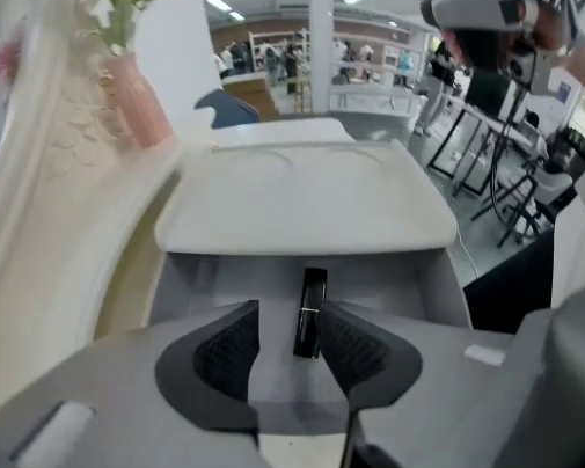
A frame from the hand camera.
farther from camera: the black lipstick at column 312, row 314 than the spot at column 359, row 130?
No
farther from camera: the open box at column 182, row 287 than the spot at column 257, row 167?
No
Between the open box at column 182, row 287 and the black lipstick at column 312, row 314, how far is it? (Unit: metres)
It comes to 0.121 metres.
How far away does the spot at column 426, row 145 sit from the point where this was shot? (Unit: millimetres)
Its depth is about 1837 millimetres.
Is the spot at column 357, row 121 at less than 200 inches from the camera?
Yes
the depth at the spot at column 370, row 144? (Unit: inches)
I'd say 7.5 inches.
